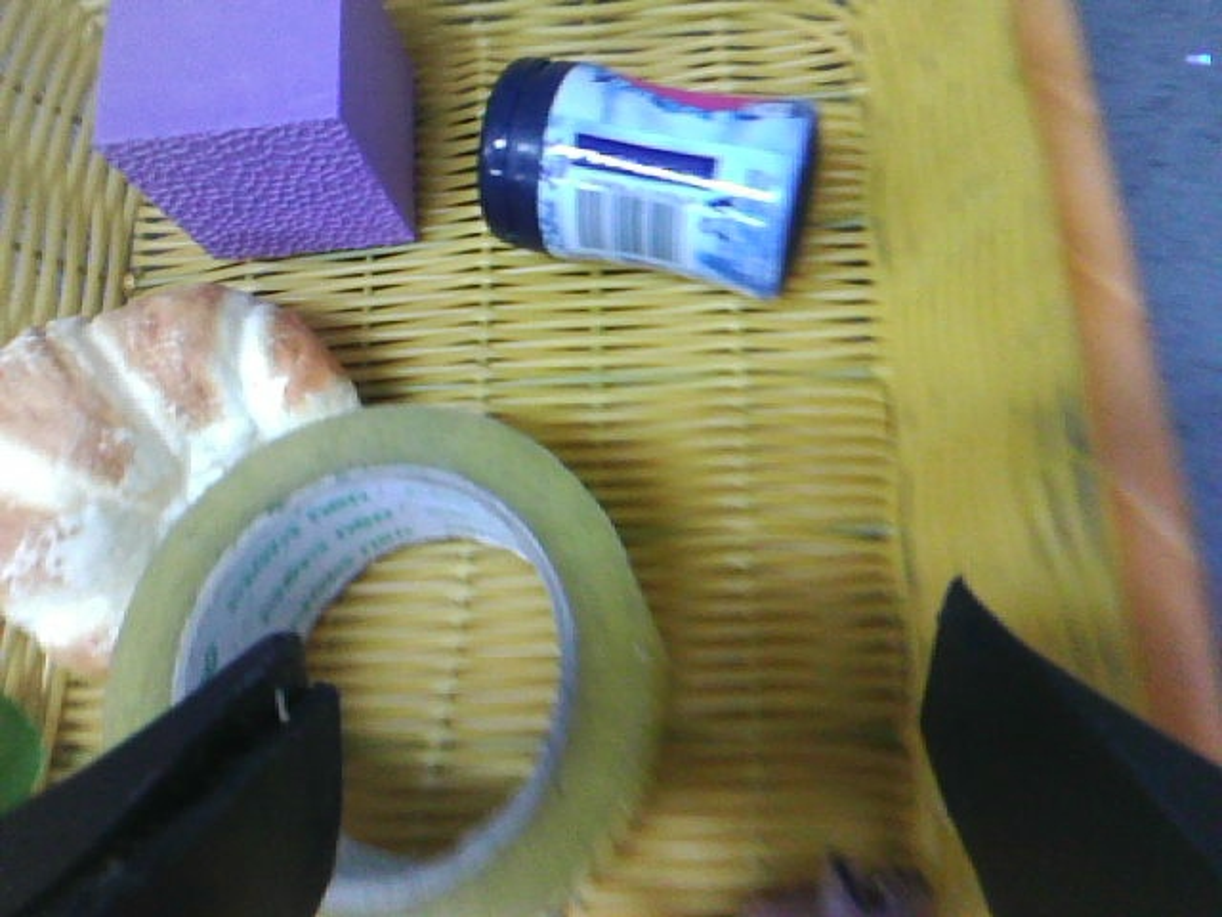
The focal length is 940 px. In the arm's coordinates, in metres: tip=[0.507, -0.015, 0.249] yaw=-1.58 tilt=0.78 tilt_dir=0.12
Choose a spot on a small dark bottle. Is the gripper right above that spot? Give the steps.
Small dark bottle: at (650, 172)
Going straight down, the gripper lands at: (692, 764)
Offset right in the picture: about 0.001 m
Offset up in the picture: about 0.130 m
Picture right, in the arm's axes = (cos(yaw), sin(yaw)) = (cos(-1.58), sin(-1.58)) = (-0.009, -1.000)
Picture up, in the arm's axes = (-sin(yaw), cos(yaw)) = (1.000, -0.009)
Move = offset right * picture right + offset up * picture up = 0.001 * (-0.009, -1.000) + 0.130 * (1.000, -0.009) = (0.130, -0.002) m
Target = tip + move = (0.507, -0.015) + (0.130, -0.002) = (0.637, -0.017) m
Distance to move = sqrt(0.130^2 + (-0.002)^2) = 0.130 m
Lined up (within 0.02 m)? 0.130 >= 0.02, so no
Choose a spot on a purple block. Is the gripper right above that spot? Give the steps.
Purple block: at (258, 125)
Going straight down, the gripper lands at: (692, 764)
Offset right in the picture: about -0.087 m
Offset up in the picture: about 0.137 m
Picture right, in the arm's axes = (cos(yaw), sin(yaw)) = (cos(-1.58), sin(-1.58)) = (-0.009, -1.000)
Picture up, in the arm's axes = (-sin(yaw), cos(yaw)) = (1.000, -0.009)
Move = offset right * picture right + offset up * picture up = -0.087 * (-0.009, -1.000) + 0.137 * (1.000, -0.009) = (0.138, 0.086) m
Target = tip + move = (0.507, -0.015) + (0.138, 0.086) = (0.645, 0.071) m
Distance to move = sqrt(0.138^2 + 0.086^2) = 0.163 m
Lined up (within 0.02 m)? 0.163 >= 0.02, so no
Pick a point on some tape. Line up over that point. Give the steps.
Tape: at (384, 652)
Going straight down, the gripper lands at: (692, 764)
Offset right in the picture: about -0.078 m
Offset up in the picture: about 0.029 m
Picture right, in the arm's axes = (cos(yaw), sin(yaw)) = (cos(-1.58), sin(-1.58)) = (-0.009, -1.000)
Picture up, in the arm's axes = (-sin(yaw), cos(yaw)) = (1.000, -0.009)
Move = offset right * picture right + offset up * picture up = -0.078 * (-0.009, -1.000) + 0.029 * (1.000, -0.009) = (0.030, 0.078) m
Target = tip + move = (0.507, -0.015) + (0.030, 0.078) = (0.537, 0.063) m
Distance to move = sqrt(0.030^2 + 0.078^2) = 0.084 m
Already lined up (within 0.02 m)? 0.084 >= 0.02, so no
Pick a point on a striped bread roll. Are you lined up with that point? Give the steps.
Striped bread roll: at (134, 440)
Going straight down, the gripper lands at: (692, 764)
Offset right in the picture: about -0.126 m
Offset up in the picture: about 0.073 m
Picture right, in the arm's axes = (cos(yaw), sin(yaw)) = (cos(-1.58), sin(-1.58)) = (-0.009, -1.000)
Picture up, in the arm's axes = (-sin(yaw), cos(yaw)) = (1.000, -0.009)
Move = offset right * picture right + offset up * picture up = -0.126 * (-0.009, -1.000) + 0.073 * (1.000, -0.009) = (0.074, 0.125) m
Target = tip + move = (0.507, -0.015) + (0.074, 0.125) = (0.581, 0.110) m
Distance to move = sqrt(0.074^2 + 0.125^2) = 0.145 m
Lined up (within 0.02 m)? 0.145 >= 0.02, so no
